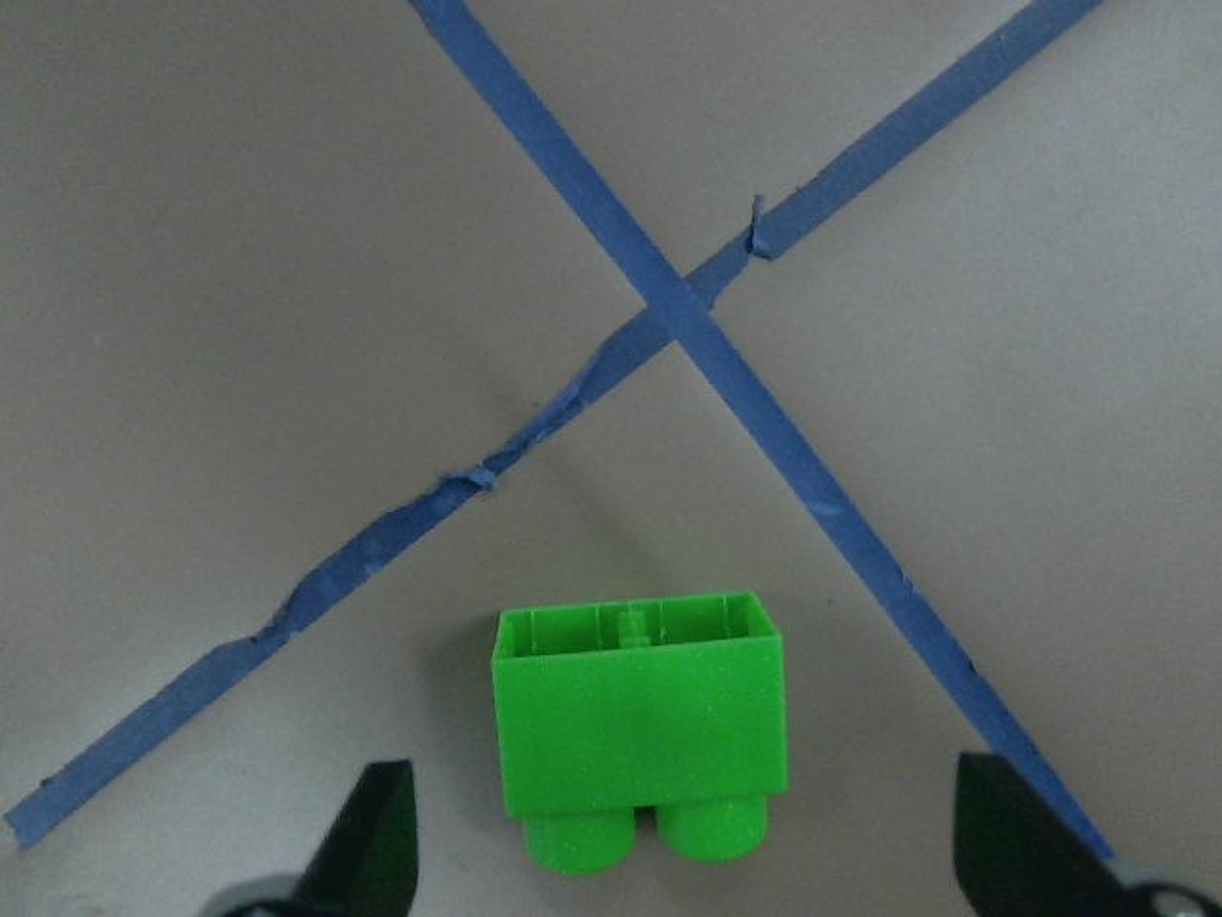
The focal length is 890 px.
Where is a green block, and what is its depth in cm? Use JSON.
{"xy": [646, 702], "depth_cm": 18.9}
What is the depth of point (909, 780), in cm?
22.9
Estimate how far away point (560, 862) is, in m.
0.199
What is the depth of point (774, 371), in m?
0.211
